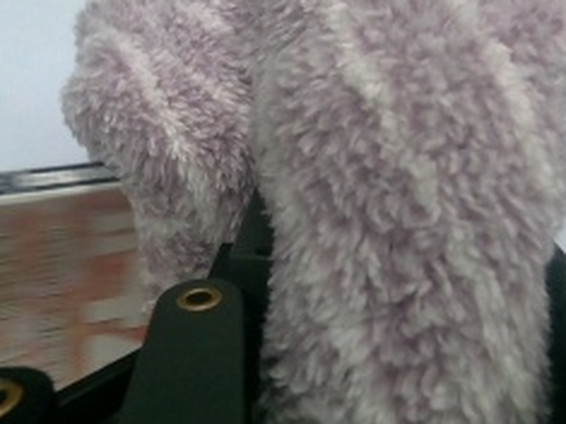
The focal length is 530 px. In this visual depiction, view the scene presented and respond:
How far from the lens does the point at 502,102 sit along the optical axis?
70 mm

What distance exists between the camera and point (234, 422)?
53 millimetres

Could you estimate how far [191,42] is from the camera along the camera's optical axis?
0.109 metres

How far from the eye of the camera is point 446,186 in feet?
0.220

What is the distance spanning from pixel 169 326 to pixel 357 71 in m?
0.044

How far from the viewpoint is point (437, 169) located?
6.8 centimetres

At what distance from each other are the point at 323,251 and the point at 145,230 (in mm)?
50

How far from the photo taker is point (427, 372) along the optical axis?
2.43 inches

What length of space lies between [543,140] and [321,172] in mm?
32

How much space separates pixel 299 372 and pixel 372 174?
28mm

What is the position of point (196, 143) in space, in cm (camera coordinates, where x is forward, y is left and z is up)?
(10.0, 1.6, 1.3)

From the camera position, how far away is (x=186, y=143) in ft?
0.327

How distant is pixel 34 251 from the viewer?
0.559 ft

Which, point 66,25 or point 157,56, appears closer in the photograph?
point 157,56

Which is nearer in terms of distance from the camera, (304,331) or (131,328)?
(304,331)

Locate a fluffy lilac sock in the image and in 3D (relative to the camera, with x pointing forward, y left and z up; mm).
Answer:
(403, 152), at (70, -16, 8)

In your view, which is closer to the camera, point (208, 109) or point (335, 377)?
point (335, 377)

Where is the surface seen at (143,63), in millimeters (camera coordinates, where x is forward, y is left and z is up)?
(108, 28, 30)
